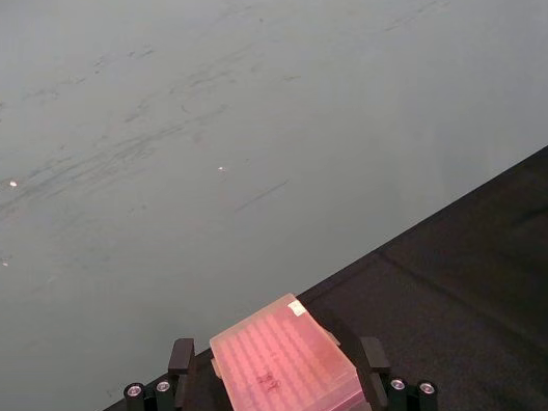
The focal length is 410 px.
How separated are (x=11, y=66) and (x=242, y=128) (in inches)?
14.45

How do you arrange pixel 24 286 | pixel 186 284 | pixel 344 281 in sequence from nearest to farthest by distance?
pixel 344 281, pixel 24 286, pixel 186 284

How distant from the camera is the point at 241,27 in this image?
681 millimetres

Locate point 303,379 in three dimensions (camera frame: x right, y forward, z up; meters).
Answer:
(0.018, 0.251, -0.105)

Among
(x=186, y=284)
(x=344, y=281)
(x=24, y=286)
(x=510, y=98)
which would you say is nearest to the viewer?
(x=344, y=281)

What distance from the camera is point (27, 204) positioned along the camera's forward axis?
0.62 meters

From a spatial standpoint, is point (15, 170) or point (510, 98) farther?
point (510, 98)

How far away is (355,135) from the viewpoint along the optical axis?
2.681 feet

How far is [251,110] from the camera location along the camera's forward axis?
72.3cm

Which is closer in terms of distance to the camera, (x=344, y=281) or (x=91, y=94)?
(x=344, y=281)

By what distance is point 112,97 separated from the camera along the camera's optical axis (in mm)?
631

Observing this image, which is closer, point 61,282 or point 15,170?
point 15,170

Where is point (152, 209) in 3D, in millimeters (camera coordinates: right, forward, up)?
(-210, 694, -6)

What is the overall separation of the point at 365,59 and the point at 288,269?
43.6 centimetres

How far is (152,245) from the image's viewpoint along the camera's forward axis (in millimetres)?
708

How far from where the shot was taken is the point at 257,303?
2.696 feet

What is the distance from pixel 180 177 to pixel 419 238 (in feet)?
1.38

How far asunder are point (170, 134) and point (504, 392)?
575 millimetres

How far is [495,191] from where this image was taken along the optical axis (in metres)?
0.46

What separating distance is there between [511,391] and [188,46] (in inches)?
24.30

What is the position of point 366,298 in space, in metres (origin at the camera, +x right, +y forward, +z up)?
(0.085, 0.381, -0.085)

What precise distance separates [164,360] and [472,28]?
90.9 cm

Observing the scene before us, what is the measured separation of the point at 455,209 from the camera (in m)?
0.46
